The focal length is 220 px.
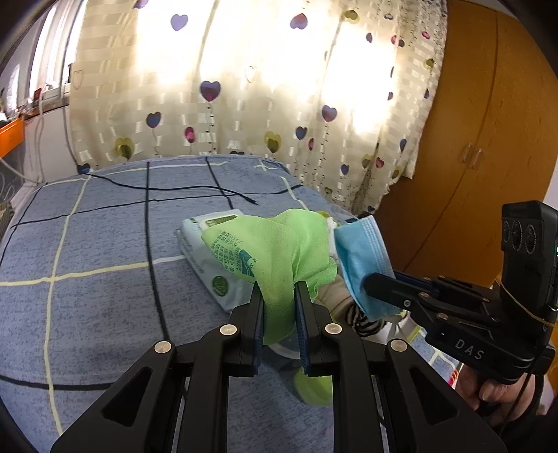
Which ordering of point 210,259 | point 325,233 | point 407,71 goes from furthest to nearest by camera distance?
point 407,71, point 210,259, point 325,233

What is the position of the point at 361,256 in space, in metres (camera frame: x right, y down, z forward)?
(0.065, 0.018, 0.156)

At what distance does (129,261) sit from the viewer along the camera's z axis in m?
0.25

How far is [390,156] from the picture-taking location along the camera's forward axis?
2.701 ft

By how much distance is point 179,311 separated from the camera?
22.0 centimetres

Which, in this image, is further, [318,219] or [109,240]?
[109,240]

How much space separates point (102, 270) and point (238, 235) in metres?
0.24

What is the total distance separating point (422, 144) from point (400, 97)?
0.25 m

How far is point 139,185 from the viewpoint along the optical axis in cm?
39.6

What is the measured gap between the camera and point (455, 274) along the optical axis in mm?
716

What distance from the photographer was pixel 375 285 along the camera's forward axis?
14.6 centimetres

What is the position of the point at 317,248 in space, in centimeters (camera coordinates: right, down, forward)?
(2.6, 0.9, 13.4)

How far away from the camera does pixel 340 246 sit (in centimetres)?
16.6

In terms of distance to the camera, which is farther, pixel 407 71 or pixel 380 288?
pixel 407 71

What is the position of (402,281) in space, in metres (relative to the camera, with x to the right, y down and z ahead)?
(0.101, 0.038, 0.148)

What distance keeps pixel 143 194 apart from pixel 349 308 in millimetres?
425

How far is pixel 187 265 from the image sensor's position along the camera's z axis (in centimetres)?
27.4

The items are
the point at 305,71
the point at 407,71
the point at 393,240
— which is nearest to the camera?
the point at 305,71

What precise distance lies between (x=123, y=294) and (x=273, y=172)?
0.48 metres

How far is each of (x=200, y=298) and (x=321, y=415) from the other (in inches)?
7.67

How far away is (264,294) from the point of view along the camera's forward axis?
0.345 feet

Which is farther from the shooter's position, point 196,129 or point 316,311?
point 196,129

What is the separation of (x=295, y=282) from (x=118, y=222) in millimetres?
336
